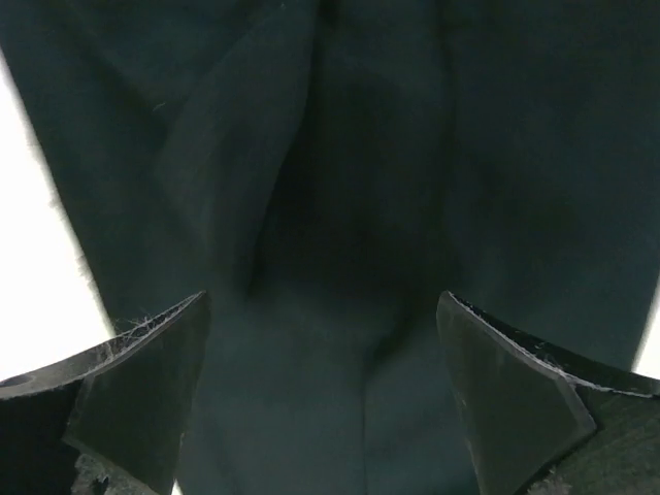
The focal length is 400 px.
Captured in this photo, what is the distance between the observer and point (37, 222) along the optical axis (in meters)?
0.184

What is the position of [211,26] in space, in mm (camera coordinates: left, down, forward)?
(43, -81, 146)

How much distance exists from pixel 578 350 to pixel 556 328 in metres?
0.016

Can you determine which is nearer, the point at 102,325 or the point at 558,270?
the point at 558,270

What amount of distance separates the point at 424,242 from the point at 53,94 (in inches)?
6.33

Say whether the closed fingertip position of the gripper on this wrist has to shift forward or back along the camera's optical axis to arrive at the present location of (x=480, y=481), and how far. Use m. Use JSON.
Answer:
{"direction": "back", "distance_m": 0.039}

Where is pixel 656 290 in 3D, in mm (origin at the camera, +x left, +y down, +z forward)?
(-144, 18, 175)

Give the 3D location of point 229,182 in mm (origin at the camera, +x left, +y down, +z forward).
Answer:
(40, -27, 163)

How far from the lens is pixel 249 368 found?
199mm

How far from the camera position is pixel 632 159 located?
0.155 meters

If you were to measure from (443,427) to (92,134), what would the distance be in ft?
0.696

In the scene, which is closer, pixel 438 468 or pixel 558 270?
pixel 558 270

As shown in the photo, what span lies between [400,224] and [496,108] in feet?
0.187

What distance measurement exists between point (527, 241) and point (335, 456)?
0.150 m

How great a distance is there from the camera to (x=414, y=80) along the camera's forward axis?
148mm

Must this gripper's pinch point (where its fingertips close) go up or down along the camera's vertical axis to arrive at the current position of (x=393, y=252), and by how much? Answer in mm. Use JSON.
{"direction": "up", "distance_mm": 19}

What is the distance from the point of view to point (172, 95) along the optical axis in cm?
15.7

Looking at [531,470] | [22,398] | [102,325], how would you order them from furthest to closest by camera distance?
[102,325] > [531,470] > [22,398]

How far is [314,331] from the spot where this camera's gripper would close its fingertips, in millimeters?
44

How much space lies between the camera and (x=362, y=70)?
0.147 metres

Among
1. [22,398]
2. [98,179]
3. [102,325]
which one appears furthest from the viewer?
[102,325]

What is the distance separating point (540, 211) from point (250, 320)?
0.135m

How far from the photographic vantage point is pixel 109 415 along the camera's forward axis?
8.1cm

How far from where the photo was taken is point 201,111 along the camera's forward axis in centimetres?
15.6

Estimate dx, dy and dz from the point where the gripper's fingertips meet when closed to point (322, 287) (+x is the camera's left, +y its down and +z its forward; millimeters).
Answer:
(1, -4, 30)

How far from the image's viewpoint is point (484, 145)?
0.515 ft

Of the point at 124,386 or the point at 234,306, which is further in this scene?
the point at 234,306
